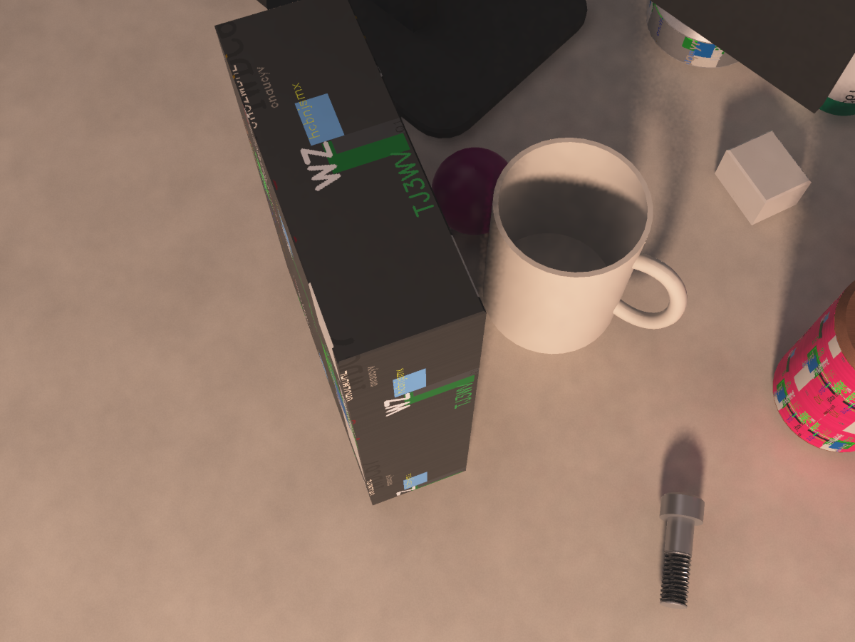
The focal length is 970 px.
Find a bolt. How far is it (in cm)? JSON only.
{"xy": [678, 545], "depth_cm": 55.3}
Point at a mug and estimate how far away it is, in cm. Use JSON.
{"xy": [573, 231], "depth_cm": 64.2}
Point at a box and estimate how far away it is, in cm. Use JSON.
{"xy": [361, 240], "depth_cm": 38.3}
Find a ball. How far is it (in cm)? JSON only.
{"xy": [468, 188], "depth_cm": 60.7}
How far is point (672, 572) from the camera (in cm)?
55.0
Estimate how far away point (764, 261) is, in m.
0.646
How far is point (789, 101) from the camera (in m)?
0.697
